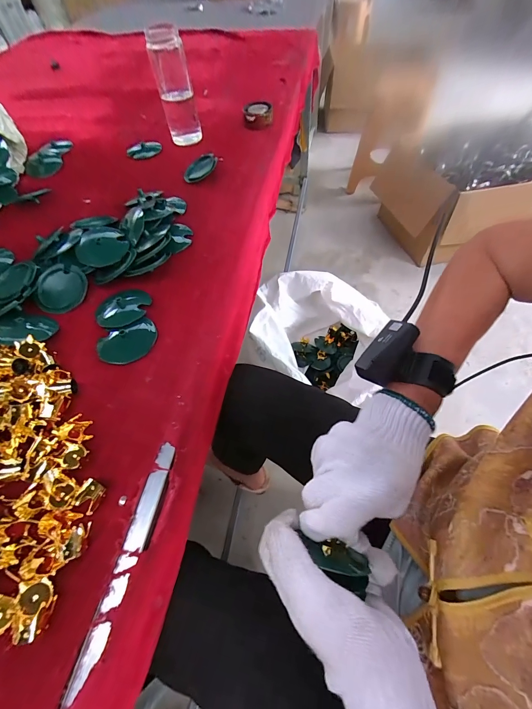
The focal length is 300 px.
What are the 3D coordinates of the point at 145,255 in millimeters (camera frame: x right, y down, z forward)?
(-177, -146, 442)

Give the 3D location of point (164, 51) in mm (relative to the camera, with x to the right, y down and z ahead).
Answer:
(-189, -565, 563)

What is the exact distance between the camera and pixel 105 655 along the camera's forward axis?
0.753 feet

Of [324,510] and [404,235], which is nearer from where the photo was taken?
[324,510]

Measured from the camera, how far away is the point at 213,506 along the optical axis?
2.981ft

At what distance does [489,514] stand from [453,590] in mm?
60

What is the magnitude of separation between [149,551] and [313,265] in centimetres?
155.0

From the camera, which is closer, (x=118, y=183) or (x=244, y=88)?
(x=118, y=183)

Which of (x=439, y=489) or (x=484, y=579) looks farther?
(x=439, y=489)

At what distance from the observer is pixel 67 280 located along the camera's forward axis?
0.439 m

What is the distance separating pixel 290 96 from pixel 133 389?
2.549 ft

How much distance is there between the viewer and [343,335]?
99.4cm

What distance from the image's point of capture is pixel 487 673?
200mm

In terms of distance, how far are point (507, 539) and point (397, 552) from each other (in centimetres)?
12.3

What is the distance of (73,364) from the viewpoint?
1.230ft

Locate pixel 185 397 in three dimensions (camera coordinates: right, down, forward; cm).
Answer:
(-9.3, 5.0, 35.0)

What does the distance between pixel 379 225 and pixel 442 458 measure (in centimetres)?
158.6

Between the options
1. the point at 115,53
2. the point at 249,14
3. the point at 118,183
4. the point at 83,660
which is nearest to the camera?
the point at 83,660

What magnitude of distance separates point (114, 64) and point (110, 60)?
0.150 ft

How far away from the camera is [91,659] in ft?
0.755

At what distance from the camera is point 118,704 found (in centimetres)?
23.7

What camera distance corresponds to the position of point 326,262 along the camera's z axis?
63.29 inches

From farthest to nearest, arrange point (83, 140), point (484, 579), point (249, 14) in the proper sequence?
point (249, 14), point (83, 140), point (484, 579)
